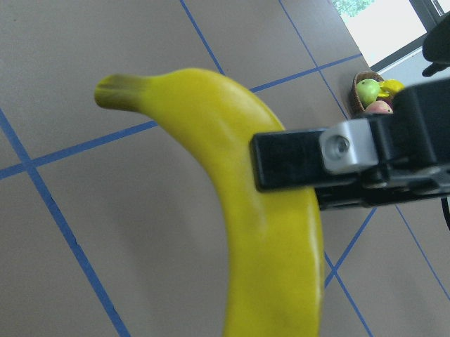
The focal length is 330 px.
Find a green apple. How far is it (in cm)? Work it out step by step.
Pixel: (368, 88)
Edge pixels: (363, 80), (374, 101)
Apparent span = √((374 - 363)² + (101 - 80)²) = 24 px
Actual span ≈ 7.0 cm
Depth = focal length · actual span / apparent span = 330 · 7.0 / 24 = 96.2 cm
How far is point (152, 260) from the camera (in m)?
0.416
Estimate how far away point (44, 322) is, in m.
0.323
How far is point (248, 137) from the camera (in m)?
0.130
